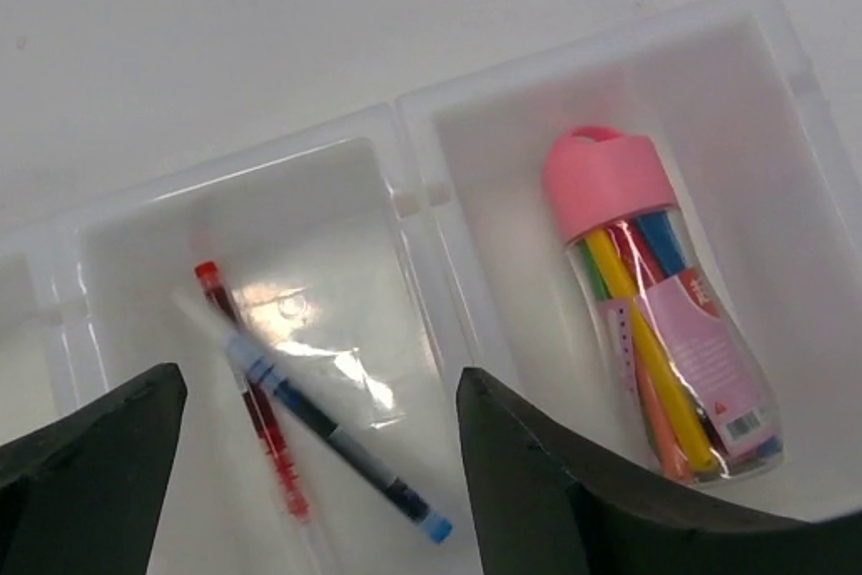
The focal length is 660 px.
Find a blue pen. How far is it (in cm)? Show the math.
Position in the image: (251, 356)
Edges: (176, 293), (450, 530)
Apparent size = √((450 − 176)² + (530 − 293)²) = 362 px
Actual size ≈ 14.8 cm
Distance from the camera = focal length × actual size ÷ apparent size = 660 × 14.8 ÷ 362 = 27.0 cm
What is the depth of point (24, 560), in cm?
7.8
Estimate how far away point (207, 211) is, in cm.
22.8
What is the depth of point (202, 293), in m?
0.280
